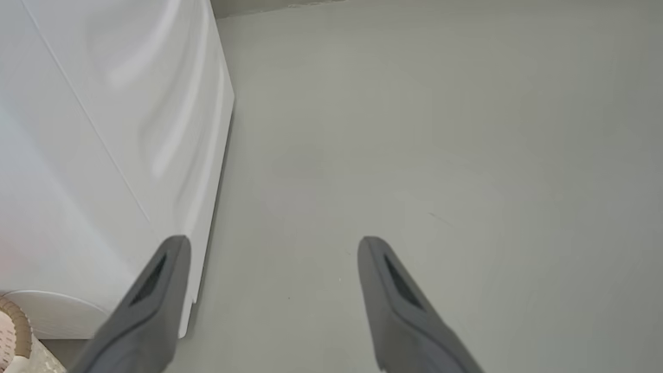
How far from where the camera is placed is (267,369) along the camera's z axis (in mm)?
427

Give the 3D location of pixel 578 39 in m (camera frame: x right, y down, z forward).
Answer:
(0.417, -0.251, 0.814)

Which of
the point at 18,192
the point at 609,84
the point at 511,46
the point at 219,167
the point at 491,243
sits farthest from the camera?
the point at 511,46

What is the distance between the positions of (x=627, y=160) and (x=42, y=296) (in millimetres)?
702

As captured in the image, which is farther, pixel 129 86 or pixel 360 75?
pixel 360 75

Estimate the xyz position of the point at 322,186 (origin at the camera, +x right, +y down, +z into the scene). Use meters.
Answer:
(-0.015, 0.000, 0.604)

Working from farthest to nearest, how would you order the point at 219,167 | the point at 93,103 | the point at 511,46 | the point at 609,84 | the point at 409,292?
the point at 511,46 → the point at 609,84 → the point at 219,167 → the point at 93,103 → the point at 409,292

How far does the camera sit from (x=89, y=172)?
0.267m

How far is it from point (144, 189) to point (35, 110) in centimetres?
13.8

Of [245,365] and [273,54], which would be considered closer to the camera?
[245,365]

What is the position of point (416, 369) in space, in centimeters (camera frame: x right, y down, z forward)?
(1.5, 3.3, 7.8)

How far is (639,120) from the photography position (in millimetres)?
660

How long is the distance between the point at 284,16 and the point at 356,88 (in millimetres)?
340

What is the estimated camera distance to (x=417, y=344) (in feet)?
0.261

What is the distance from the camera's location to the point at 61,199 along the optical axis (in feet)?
0.831

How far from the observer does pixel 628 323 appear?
45.4cm

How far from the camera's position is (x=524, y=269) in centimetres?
50.1

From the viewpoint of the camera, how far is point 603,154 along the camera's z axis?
61.7 centimetres

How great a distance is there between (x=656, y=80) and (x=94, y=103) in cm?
78.8

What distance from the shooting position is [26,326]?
0.306 metres

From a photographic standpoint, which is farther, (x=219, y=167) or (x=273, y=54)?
(x=273, y=54)

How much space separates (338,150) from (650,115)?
433mm

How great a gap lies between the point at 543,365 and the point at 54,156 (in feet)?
1.495
